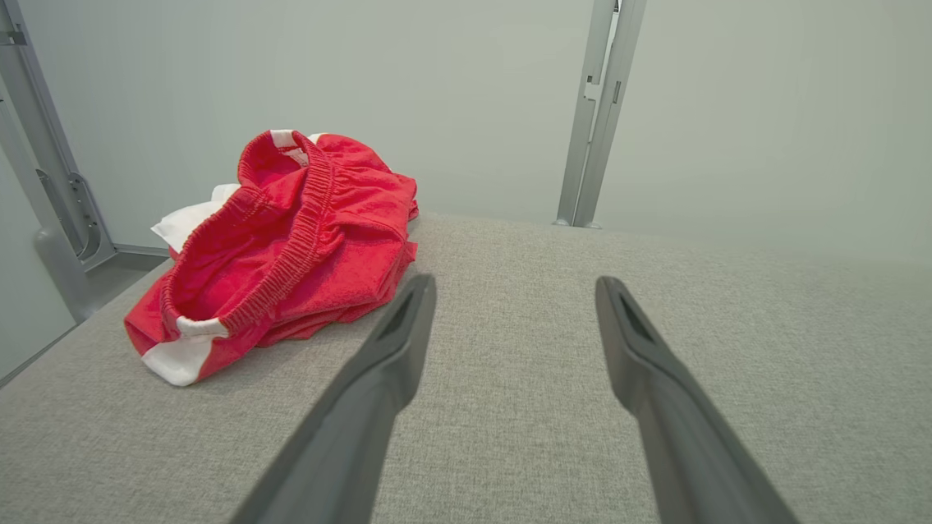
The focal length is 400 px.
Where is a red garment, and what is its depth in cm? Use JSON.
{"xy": [293, 262], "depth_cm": 23.8}
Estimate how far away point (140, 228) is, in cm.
84.1
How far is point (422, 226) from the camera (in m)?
0.434
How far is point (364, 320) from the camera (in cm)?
29.0
